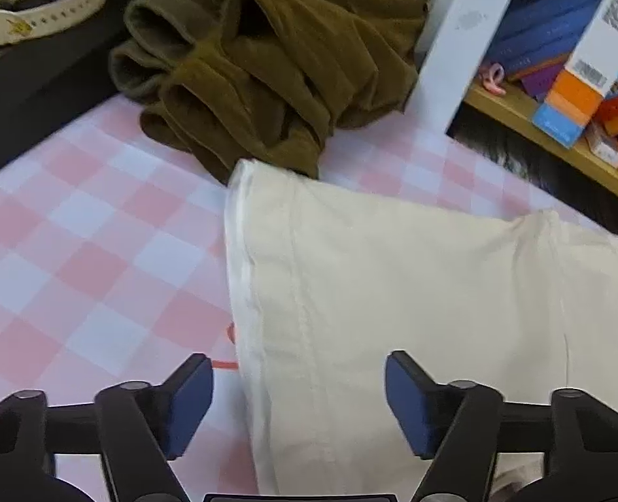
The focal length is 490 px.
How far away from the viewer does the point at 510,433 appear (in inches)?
3.31

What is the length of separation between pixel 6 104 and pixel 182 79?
0.107 metres

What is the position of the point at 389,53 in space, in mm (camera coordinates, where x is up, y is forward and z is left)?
(125, 290, -51)

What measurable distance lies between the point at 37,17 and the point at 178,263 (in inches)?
7.43

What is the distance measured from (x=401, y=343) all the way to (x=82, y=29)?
26.8 cm

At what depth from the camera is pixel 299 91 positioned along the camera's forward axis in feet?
0.829

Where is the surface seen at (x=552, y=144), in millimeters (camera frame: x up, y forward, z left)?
(91, 376, -210)

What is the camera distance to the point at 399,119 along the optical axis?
38.3 centimetres

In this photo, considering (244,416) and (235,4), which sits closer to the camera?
(244,416)

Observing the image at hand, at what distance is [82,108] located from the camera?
0.268 metres

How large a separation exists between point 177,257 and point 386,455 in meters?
0.128

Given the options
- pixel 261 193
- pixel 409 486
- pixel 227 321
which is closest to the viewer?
pixel 409 486

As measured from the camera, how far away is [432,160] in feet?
1.158

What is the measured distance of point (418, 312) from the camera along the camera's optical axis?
0.797ft

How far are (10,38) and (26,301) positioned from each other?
183 millimetres

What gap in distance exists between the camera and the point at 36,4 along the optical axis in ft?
0.888

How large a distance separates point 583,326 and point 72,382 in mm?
284

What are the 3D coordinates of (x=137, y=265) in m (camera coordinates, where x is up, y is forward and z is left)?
(-0.007, 0.212, 0.077)

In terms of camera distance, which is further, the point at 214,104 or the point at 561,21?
the point at 561,21

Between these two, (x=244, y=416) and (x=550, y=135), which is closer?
(x=244, y=416)

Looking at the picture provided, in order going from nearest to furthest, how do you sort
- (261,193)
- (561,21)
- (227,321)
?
(227,321) → (261,193) → (561,21)

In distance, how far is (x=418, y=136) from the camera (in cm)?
37.2

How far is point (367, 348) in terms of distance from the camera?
219mm
